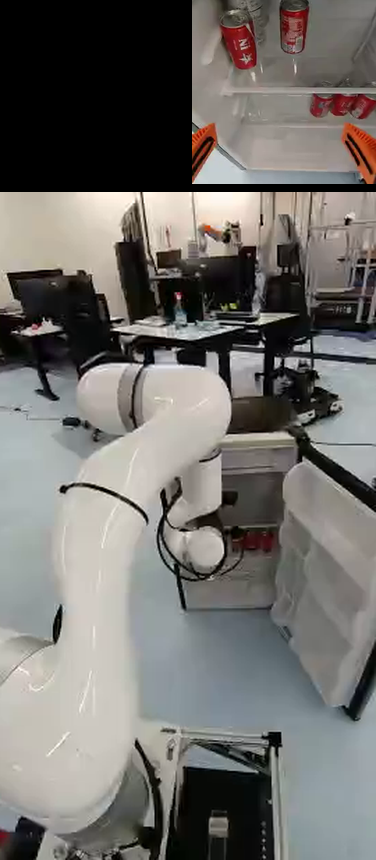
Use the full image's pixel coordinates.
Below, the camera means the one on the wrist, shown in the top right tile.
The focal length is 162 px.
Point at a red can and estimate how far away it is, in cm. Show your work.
Location: (294, 28)
Edges: (280, 25), (307, 25)
Apparent size = 307 - 280 = 27 px
Real size: about 5.3 cm
Depth = focal length * real size / apparent size = 162 * 5.3 / 27 = 31.8 cm
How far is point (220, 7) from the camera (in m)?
0.295
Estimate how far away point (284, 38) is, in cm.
34.3
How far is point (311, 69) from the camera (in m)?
0.560
